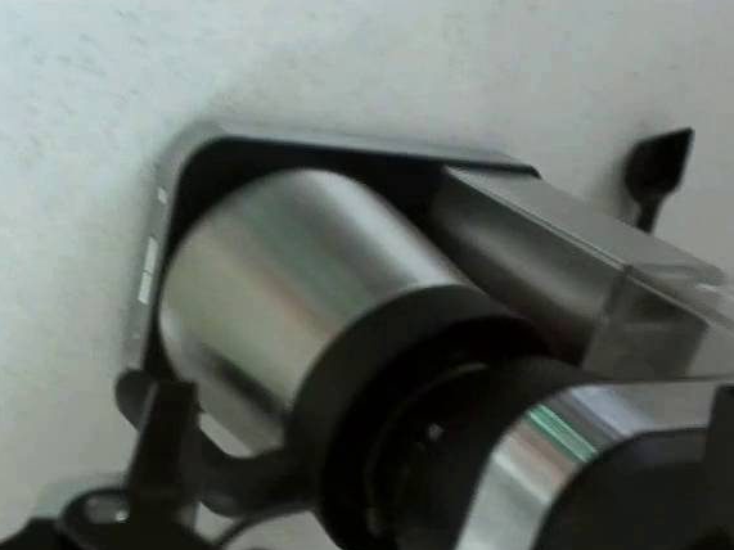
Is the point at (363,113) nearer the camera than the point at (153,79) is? nope
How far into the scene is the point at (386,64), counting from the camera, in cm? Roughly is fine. about 56 centimetres
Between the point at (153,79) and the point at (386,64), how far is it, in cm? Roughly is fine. about 14 centimetres
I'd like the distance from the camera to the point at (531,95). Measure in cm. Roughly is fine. about 63 centimetres
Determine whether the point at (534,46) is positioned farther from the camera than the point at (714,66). nope
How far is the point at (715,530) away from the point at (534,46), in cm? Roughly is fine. about 39 centimetres
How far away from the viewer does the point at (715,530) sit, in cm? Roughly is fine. about 30 centimetres
